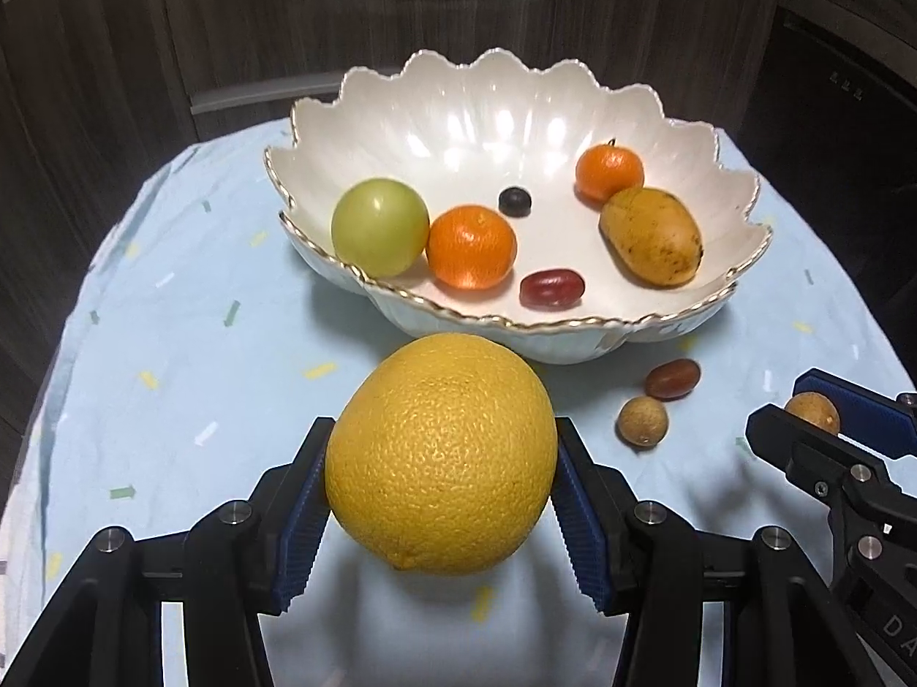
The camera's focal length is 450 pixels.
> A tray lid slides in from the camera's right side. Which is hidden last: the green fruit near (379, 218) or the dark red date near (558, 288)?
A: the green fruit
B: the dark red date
A
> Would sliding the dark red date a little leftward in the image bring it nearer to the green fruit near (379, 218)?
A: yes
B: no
A
